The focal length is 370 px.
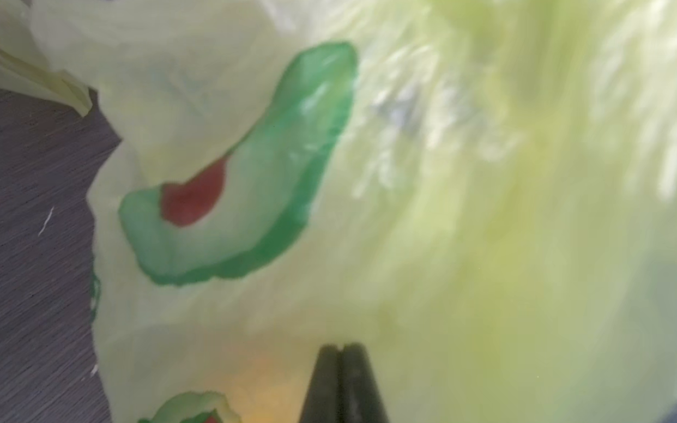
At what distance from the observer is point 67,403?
27.0 cm

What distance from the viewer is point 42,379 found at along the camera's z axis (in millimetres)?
269

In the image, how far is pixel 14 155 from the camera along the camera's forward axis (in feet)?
0.984

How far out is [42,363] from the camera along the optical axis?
0.889ft

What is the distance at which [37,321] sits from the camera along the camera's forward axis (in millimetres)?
277

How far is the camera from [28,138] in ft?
1.007

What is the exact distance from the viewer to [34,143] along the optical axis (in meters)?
0.307

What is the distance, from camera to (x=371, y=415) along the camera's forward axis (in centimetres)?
7.4

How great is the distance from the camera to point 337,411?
7.5 centimetres
